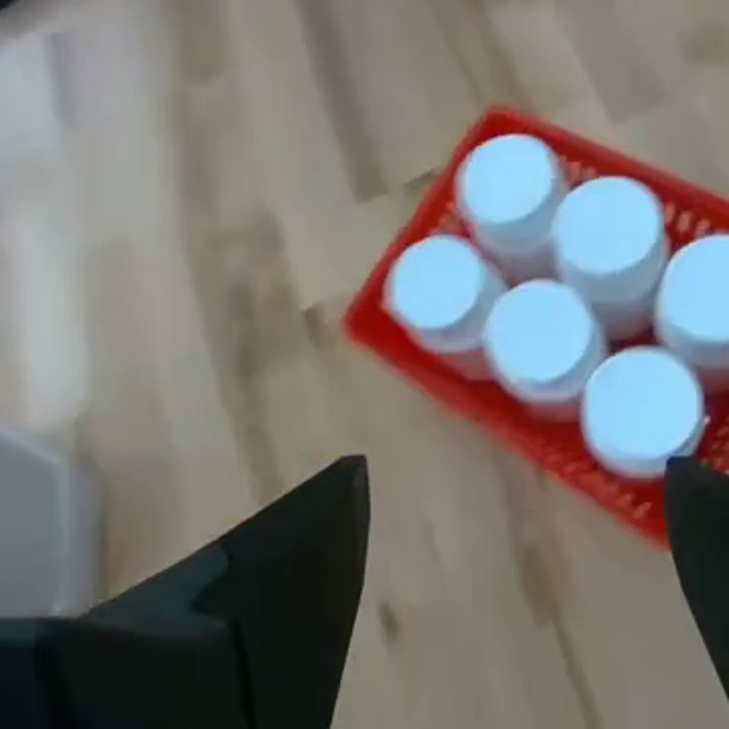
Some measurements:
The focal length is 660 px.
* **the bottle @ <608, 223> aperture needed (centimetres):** 4
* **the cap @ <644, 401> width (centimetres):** 4
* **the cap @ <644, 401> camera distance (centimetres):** 21
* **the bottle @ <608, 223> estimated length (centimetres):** 6
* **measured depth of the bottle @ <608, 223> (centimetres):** 22
